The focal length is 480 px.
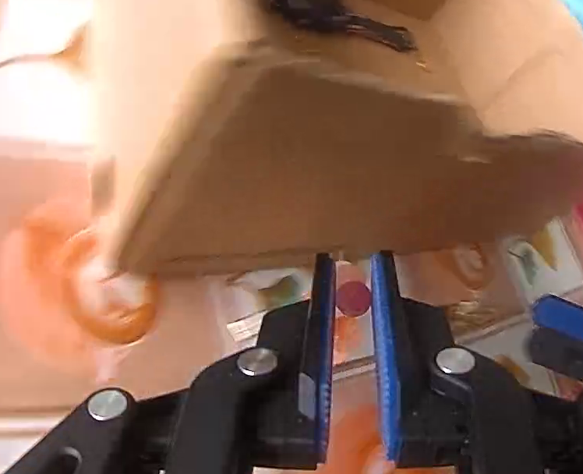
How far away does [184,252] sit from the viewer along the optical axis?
15.3cm

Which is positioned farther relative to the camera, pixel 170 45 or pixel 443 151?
pixel 443 151

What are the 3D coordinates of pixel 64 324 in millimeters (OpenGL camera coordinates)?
(-75, -31, -145)

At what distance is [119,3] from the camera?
0.146 m

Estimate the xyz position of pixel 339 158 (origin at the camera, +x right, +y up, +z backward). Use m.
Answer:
(0.012, 0.019, -0.117)

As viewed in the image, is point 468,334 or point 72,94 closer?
point 72,94

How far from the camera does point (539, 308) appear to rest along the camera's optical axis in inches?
9.19

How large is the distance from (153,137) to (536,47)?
313mm

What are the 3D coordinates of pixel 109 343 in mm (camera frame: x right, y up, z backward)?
(-61, -37, -150)

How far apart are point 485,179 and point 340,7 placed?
0.189 metres

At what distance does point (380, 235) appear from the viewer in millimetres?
193

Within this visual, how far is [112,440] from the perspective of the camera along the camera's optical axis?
67 mm

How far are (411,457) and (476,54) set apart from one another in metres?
0.354

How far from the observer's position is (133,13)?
126 millimetres

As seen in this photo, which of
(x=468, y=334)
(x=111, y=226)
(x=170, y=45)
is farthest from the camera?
(x=468, y=334)

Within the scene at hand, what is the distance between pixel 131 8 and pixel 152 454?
122 mm

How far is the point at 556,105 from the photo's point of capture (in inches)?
11.59

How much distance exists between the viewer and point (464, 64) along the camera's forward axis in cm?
35.8

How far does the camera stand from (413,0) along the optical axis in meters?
0.356

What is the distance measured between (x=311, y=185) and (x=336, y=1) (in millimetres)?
214

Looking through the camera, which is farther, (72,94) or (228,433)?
(72,94)

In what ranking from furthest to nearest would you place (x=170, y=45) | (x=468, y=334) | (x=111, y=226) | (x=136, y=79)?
(x=468, y=334) > (x=111, y=226) > (x=136, y=79) > (x=170, y=45)

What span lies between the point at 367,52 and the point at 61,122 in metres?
0.214
